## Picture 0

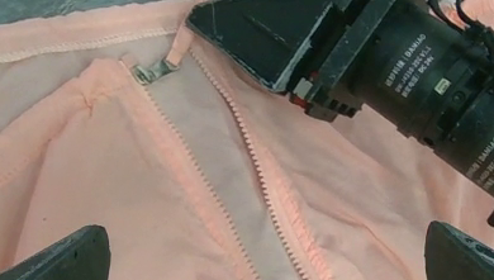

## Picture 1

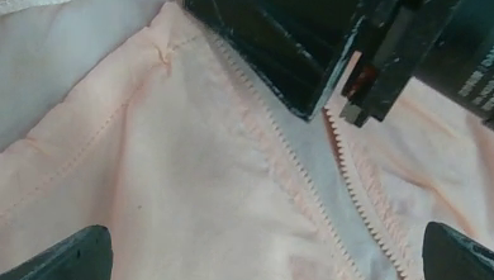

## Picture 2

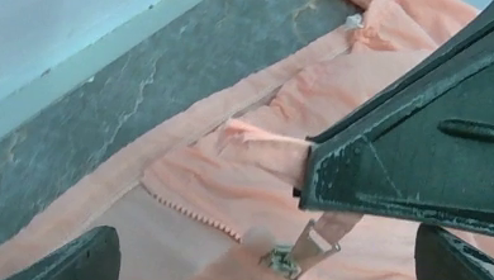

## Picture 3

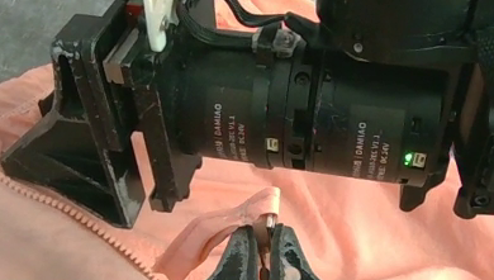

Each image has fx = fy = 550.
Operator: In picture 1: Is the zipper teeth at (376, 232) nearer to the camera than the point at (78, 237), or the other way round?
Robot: point at (78, 237)
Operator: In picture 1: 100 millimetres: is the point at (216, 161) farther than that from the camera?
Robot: Yes
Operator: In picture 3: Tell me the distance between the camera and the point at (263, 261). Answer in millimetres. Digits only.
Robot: 122
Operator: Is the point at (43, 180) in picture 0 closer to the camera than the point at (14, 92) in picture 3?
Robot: Yes
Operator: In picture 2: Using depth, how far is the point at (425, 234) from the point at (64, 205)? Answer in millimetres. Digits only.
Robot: 210
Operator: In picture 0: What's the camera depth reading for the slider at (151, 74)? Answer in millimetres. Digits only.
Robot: 321
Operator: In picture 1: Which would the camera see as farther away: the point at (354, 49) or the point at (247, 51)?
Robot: point at (247, 51)
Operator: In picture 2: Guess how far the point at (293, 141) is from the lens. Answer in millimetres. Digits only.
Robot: 129
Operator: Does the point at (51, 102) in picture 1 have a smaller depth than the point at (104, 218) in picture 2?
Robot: Yes
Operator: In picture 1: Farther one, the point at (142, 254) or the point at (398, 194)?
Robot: point at (398, 194)
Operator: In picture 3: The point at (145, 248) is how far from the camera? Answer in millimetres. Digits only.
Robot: 303
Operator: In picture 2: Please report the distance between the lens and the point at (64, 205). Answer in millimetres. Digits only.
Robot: 292
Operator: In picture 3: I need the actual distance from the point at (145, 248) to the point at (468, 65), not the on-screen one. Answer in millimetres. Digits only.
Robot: 195
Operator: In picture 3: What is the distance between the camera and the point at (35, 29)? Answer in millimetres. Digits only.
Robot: 370
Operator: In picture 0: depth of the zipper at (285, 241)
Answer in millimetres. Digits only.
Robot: 316
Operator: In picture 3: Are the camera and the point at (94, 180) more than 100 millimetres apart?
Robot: Yes
